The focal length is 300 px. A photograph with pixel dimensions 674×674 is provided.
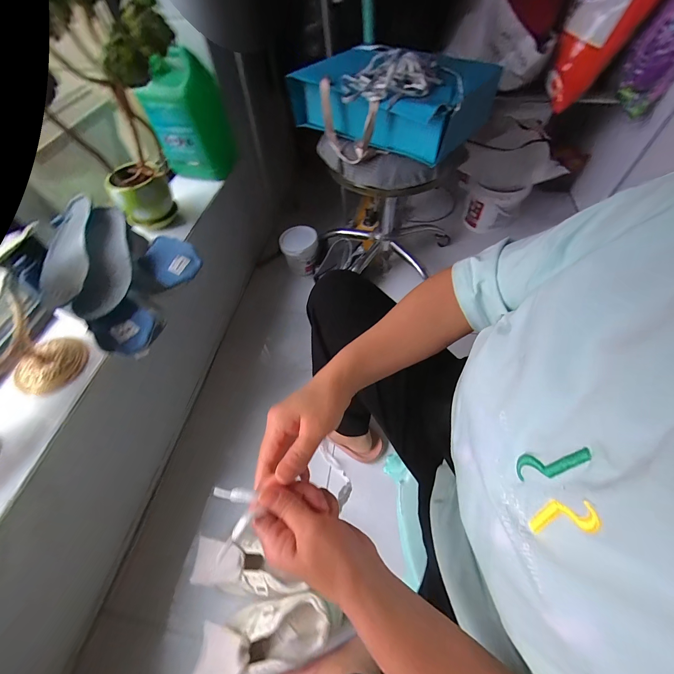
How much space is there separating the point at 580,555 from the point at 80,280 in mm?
690

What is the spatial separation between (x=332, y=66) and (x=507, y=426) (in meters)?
0.85

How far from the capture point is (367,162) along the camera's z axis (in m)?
0.67

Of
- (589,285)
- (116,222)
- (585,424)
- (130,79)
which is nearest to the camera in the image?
(585,424)

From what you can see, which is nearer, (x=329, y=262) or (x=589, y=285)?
(x=589, y=285)

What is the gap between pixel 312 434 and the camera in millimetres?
280

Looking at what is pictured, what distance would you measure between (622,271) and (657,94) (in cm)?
117.1

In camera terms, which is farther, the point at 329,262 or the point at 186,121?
the point at 329,262

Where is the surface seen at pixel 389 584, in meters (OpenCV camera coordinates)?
(0.043, 0.204, 0.249)

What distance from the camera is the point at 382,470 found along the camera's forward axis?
0.75 meters

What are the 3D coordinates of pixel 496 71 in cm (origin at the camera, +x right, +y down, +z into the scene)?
(36.0, -59.9, 68.3)

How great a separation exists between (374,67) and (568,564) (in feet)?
2.65

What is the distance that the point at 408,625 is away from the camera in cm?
23.3

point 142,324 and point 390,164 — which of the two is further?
point 390,164

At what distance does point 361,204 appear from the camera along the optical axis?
114.5 centimetres

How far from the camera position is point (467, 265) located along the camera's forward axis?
1.102 ft

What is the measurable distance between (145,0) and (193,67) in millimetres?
146

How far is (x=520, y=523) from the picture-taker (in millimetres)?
205

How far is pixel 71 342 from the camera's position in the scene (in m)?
0.57

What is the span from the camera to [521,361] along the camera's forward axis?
0.24m

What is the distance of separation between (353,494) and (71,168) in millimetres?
1017

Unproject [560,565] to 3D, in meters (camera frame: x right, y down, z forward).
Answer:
(0.130, 0.133, 0.176)

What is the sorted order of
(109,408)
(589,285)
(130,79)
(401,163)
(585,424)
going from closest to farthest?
(585,424) → (589,285) → (130,79) → (401,163) → (109,408)
